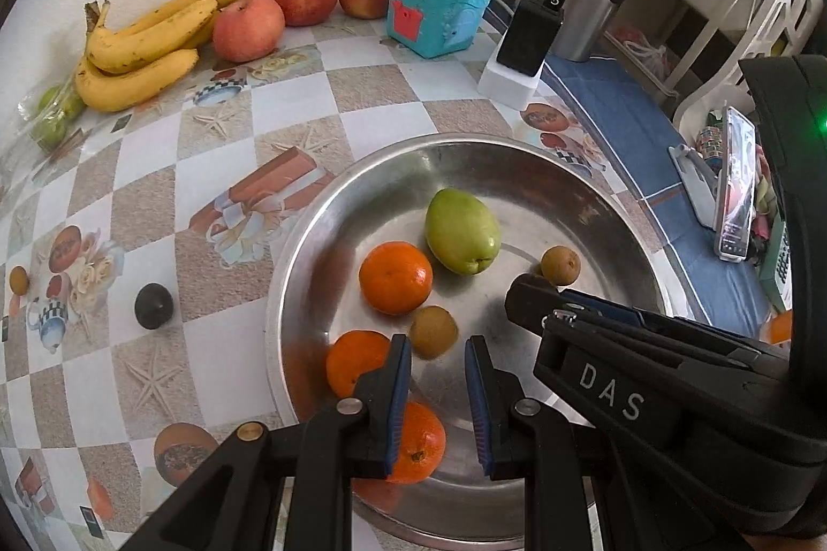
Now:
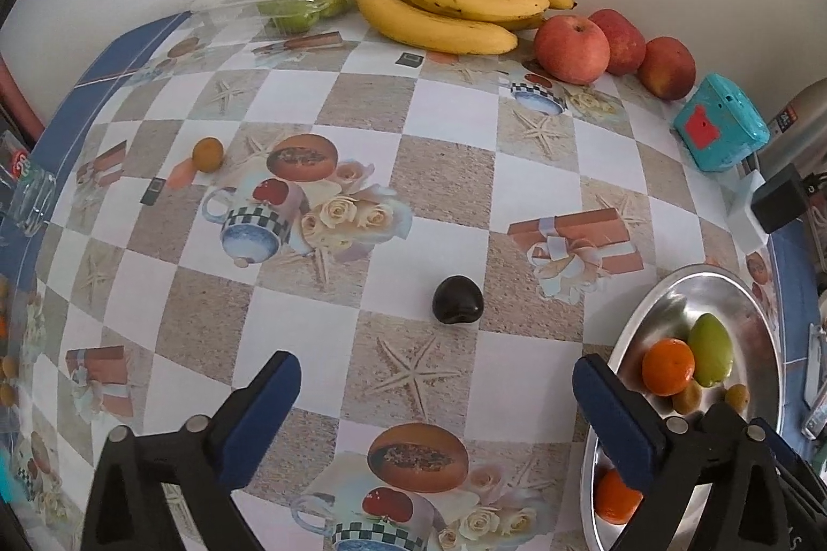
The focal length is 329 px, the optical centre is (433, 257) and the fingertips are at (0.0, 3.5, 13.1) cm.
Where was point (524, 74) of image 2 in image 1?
[211, 77]
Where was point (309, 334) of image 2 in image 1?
[93, 381]
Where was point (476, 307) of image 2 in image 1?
[161, 305]
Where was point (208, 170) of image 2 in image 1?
[24, 292]
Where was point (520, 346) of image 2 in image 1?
[218, 322]
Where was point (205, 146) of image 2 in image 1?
[13, 277]
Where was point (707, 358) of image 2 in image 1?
[447, 240]
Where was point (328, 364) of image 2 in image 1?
[109, 399]
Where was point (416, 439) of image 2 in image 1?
[176, 440]
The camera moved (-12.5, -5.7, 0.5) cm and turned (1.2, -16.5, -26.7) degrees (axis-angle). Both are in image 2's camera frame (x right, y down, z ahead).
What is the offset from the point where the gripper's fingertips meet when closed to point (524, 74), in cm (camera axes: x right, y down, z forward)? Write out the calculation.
Match in image 1: (211, 77)
Lens distortion: too large to triangulate
Depth by eye ≈ 25.8 cm
Right of the camera ≈ 8.3 cm
Down from the camera ≈ -16.7 cm
Offset = (right, down, depth) - fingertips = (8.3, -16.7, 25.8) - (0.0, 3.5, 13.1) = (8.3, -20.2, 12.7) cm
Between the fingers? no
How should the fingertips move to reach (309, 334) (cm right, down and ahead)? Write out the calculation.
Match in image 1: (93, 381)
Lens distortion: too large to triangulate
Depth by eye ≈ 16.7 cm
Right of the camera ≈ -6.8 cm
Down from the camera ≈ 4.2 cm
Offset = (right, down, depth) - fingertips = (-6.8, 4.2, 16.7) - (0.0, 3.5, 13.1) = (-6.8, 0.7, 3.6) cm
Between the fingers? no
